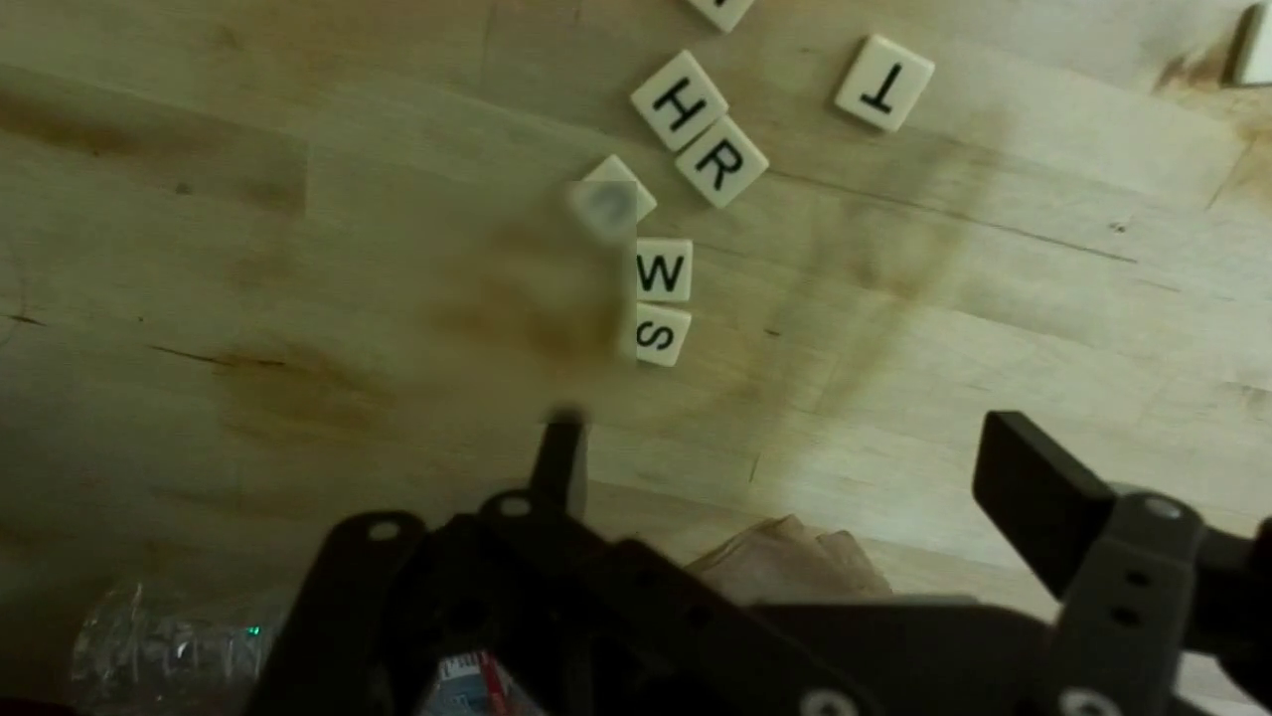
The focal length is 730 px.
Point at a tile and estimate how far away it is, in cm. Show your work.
Position in the image: (678, 100)
Edges: (650, 125), (709, 78)
Size in pixels = sqrt((709 - 650)**2 + (125 - 78)**2) = 75 px
Real size ~ 1.9 cm
Distance from the camera = focal length * real size / size in pixels = 730 * 1.9 / 75 = 18.5 cm
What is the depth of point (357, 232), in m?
0.210
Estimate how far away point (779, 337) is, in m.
0.226
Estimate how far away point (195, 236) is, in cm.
21.1
